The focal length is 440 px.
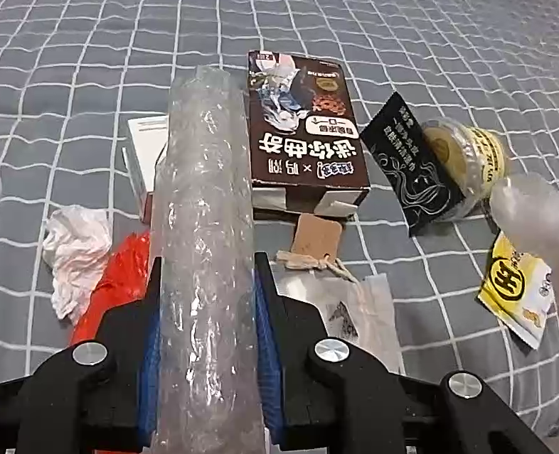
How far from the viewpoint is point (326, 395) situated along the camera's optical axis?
0.248ft

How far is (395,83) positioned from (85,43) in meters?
0.358

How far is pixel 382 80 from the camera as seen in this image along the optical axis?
18.84 inches

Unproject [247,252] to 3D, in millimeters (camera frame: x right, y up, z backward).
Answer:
(-8, -6, -107)

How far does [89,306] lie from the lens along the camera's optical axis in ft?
0.735

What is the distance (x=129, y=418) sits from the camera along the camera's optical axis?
66mm

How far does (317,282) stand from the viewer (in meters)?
0.301

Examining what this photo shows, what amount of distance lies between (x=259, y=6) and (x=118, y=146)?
0.325 meters

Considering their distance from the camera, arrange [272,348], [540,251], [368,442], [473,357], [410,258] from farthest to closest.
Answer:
[410,258], [473,357], [540,251], [272,348], [368,442]

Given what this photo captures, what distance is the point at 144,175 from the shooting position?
291 millimetres

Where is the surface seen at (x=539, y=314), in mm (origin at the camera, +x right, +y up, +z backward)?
(224, -80, -322)

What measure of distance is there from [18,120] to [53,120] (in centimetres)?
3.5

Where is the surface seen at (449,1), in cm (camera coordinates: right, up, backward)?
(33.4, 40.0, -69.4)

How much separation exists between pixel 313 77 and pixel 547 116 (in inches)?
15.21

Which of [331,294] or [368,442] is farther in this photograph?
[331,294]

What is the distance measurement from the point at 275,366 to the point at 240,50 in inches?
17.52

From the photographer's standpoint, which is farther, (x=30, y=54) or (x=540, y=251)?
(x=30, y=54)

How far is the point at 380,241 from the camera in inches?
13.84

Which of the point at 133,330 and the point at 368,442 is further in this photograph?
the point at 133,330

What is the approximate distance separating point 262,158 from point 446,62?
0.381m

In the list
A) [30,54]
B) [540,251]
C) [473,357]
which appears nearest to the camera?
[540,251]

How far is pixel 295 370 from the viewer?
0.080 metres

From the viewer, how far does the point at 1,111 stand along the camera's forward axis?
0.335 m
